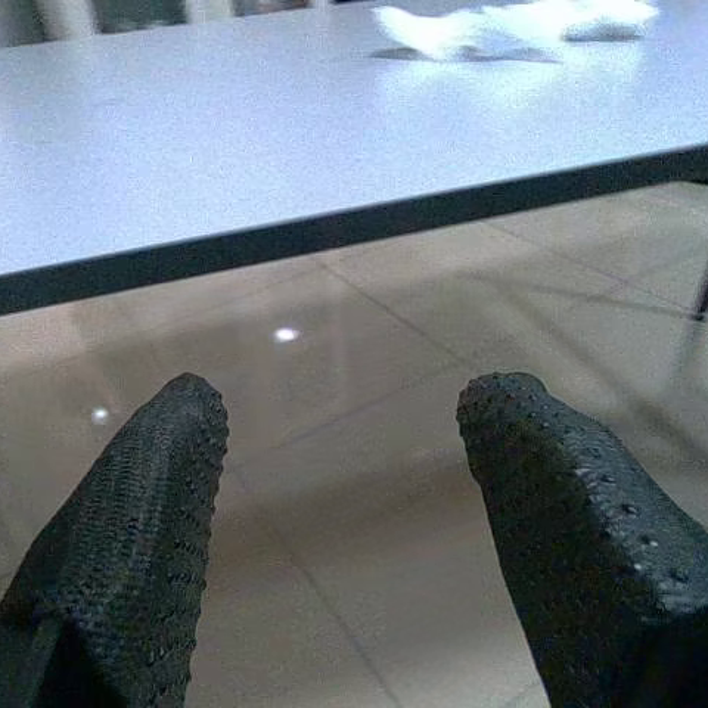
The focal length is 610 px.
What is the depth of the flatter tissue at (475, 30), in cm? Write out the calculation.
True size ≈ 19.7 cm
Edge pixels: (382, 30), (645, 30)
Apparent size = 645 − 382 = 263 px
Depth = focal length × true size ÷ apparent size = 610 × 19.7 ÷ 263 = 45.7 cm
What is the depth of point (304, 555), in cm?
87.4
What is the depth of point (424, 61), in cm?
44.9
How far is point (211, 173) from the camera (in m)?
0.298
